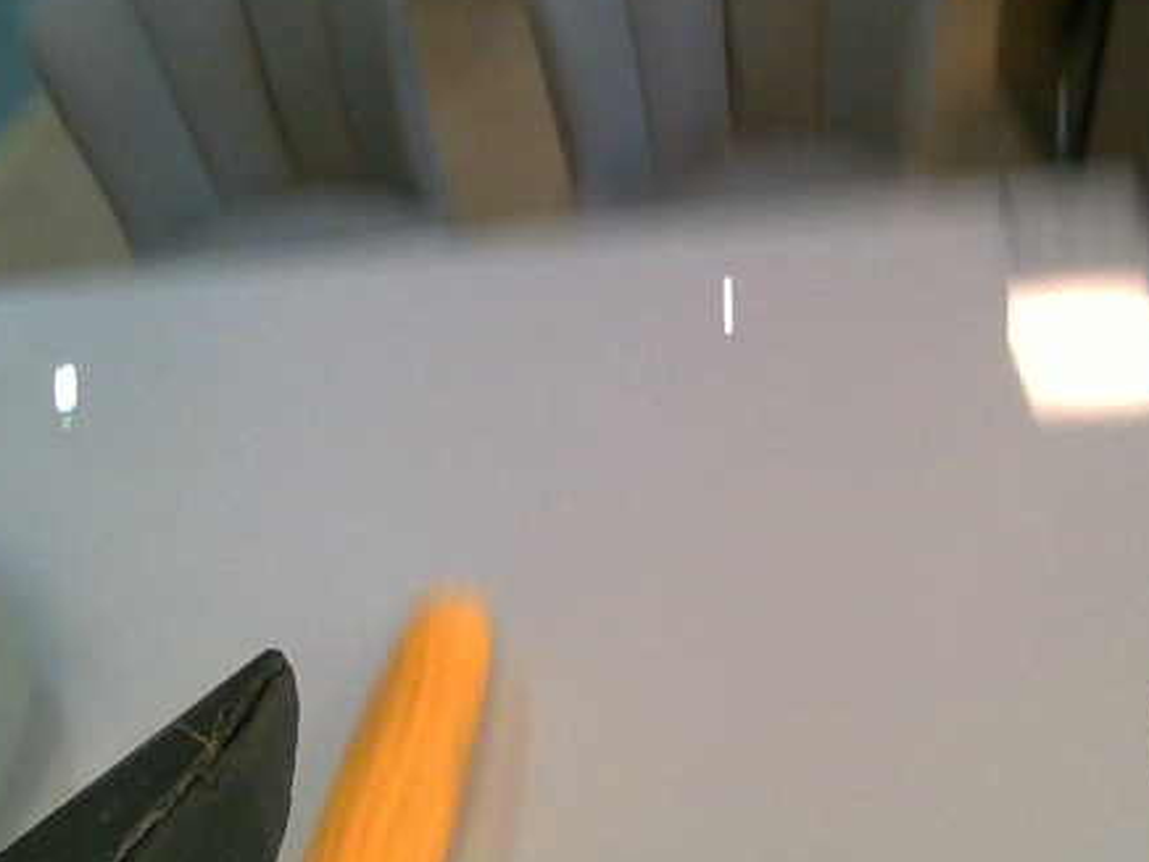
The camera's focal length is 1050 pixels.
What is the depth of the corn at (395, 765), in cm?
39.9
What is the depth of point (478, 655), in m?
0.43
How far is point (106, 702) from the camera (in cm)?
48.3
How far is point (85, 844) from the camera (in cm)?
7.3
